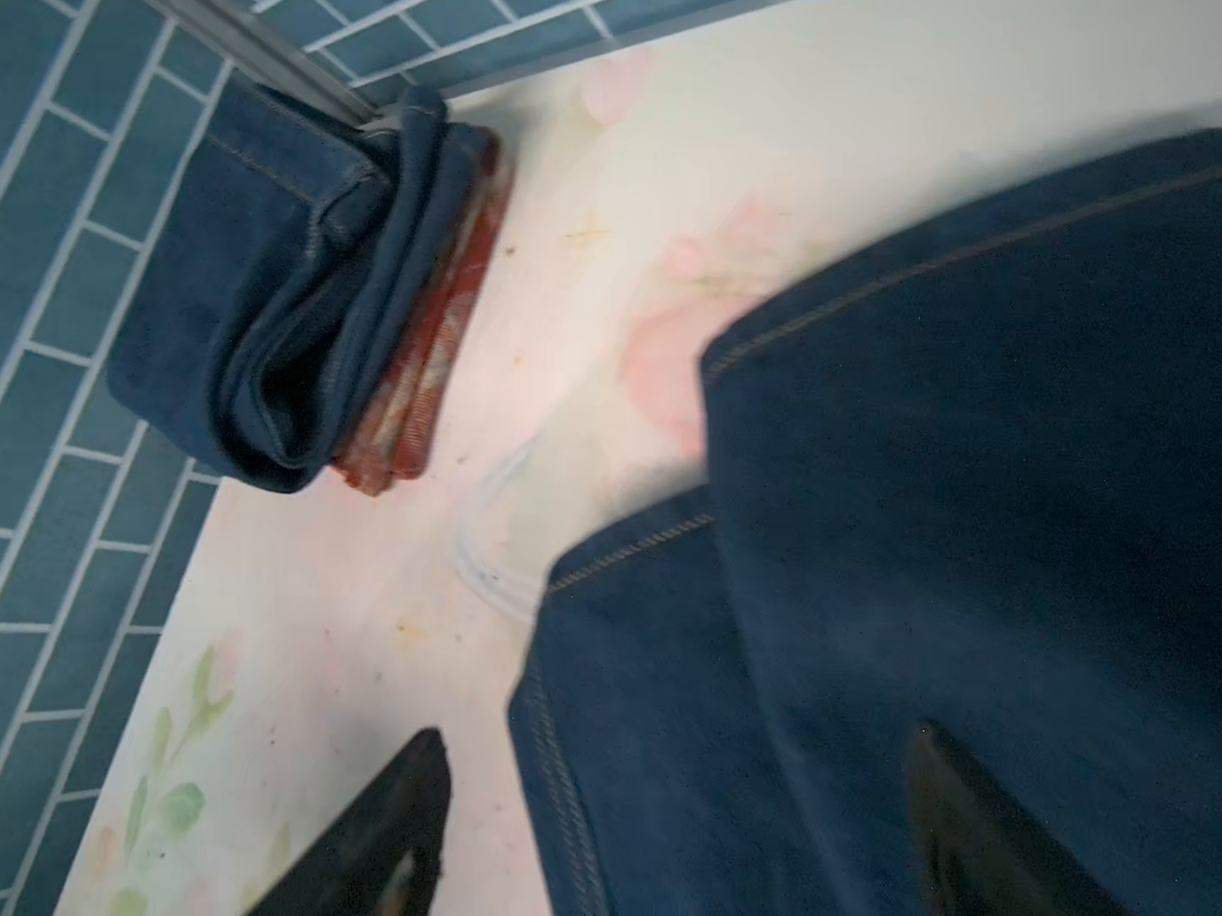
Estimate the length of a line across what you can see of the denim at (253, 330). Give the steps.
True size ≈ 19.7 cm
Edge pixels: (191, 455), (354, 130)
Size in pixels = sqrt((354 - 191)^2 + (455 - 130)^2) = 364 px
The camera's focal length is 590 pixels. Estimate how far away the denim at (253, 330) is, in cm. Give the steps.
Distance = focal length * true size / size in pixels = 590 * 19.7 / 364 = 31.9 cm
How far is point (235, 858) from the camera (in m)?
0.331
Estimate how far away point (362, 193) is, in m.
0.332
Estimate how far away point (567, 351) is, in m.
0.302
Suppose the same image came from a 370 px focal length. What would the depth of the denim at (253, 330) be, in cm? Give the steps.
Distance = focal length * true size / size in pixels = 370 * 19.7 / 364 = 20.0 cm
